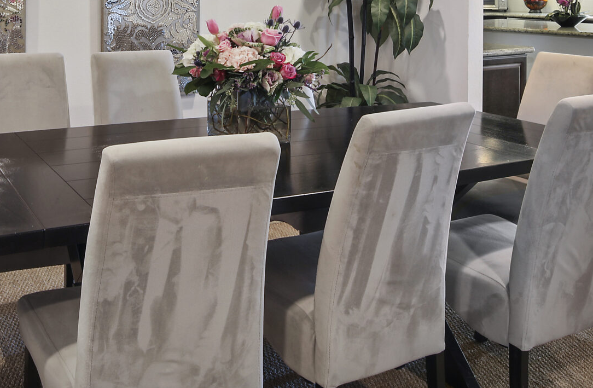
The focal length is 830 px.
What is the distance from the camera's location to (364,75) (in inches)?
214

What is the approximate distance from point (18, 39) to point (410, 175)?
9.16 feet

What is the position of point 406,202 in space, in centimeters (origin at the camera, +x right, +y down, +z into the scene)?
(25, 2, 196)

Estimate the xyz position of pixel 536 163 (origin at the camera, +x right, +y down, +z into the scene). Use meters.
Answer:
(0.59, -0.08, 2.17)

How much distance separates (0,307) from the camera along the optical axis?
326 cm

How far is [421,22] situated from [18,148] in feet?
9.87

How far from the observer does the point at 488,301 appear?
2.34 meters

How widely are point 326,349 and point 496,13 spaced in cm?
906

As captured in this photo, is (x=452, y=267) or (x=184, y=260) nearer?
(x=184, y=260)

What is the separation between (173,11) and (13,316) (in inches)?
80.6

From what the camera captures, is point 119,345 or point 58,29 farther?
point 58,29

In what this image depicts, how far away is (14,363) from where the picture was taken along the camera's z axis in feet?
9.07

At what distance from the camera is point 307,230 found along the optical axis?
123 inches

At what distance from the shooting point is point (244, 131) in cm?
259

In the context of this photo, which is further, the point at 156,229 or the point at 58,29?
the point at 58,29

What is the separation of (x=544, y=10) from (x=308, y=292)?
28.6 ft

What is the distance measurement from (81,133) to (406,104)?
6.72 feet

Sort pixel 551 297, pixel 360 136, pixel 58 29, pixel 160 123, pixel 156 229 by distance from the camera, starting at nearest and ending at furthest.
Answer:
1. pixel 156 229
2. pixel 360 136
3. pixel 551 297
4. pixel 160 123
5. pixel 58 29

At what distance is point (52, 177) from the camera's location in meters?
2.23

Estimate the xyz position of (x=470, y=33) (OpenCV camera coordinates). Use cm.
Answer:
(99, -92, 495)

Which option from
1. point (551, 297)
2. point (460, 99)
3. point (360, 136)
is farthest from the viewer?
point (460, 99)

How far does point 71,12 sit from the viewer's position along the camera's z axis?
4256 millimetres

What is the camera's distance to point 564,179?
7.18 feet
